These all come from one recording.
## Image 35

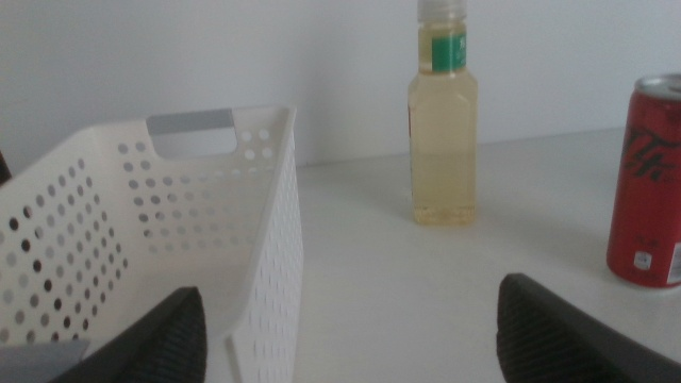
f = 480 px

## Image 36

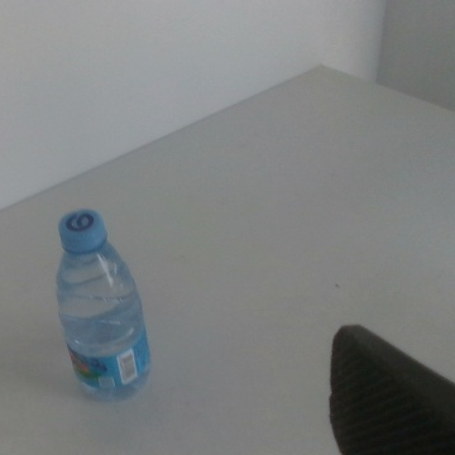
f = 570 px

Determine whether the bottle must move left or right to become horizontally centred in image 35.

left

